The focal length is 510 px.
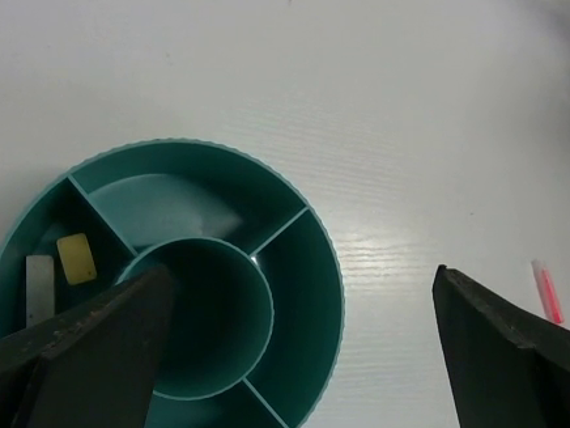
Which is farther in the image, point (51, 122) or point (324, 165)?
point (324, 165)

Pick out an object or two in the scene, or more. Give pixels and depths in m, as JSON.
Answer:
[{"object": "organiser", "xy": [332, 292], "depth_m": 0.252}]

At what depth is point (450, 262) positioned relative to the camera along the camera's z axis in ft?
1.24

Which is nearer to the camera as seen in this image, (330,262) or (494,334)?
(494,334)

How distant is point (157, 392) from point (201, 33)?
233 mm

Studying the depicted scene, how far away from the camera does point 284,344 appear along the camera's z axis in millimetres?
281

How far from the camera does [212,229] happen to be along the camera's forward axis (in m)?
0.30

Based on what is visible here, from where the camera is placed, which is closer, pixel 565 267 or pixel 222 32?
pixel 222 32

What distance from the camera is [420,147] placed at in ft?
1.25

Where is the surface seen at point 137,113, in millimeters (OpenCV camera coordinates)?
(-88, -61, 317)

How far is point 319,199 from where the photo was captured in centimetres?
34.9

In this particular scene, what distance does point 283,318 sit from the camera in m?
0.29

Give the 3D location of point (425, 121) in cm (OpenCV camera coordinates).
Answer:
(10.8, -7.1, 38.6)

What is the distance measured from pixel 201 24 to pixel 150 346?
256 millimetres

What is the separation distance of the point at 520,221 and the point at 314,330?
0.767 ft

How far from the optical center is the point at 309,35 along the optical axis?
1.187 feet

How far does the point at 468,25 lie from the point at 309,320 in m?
0.29

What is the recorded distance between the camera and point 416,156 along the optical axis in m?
0.38
